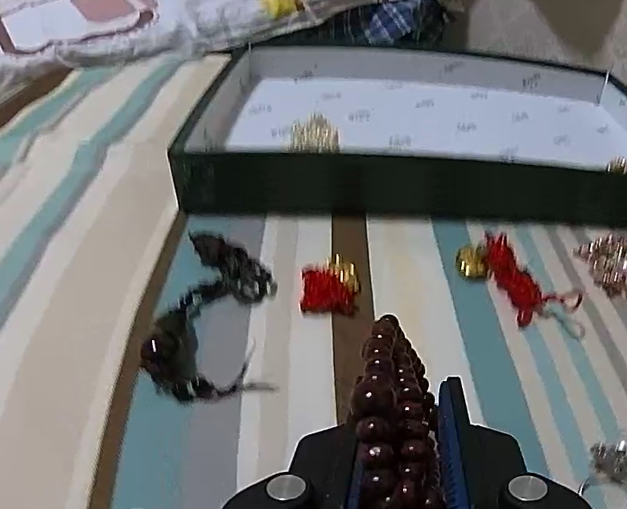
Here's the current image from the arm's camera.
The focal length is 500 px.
**Question:** Has point [101, 223] got more than 6.7 inches of space between it and the camera?
**Answer:** Yes.

**Question:** How far off is point [338, 89] from whoever took this picture? Tell me briefly.
**Answer:** Point [338, 89] sits about 15.2 inches away.

**Question:** Point [303, 30] is how far from the camera? Tell me briefly.
**Answer:** Maybe 31.7 inches.

**Question:** what depth is point [251, 100] at
Tell me briefly.
**Answer:** The depth is 14.5 inches.

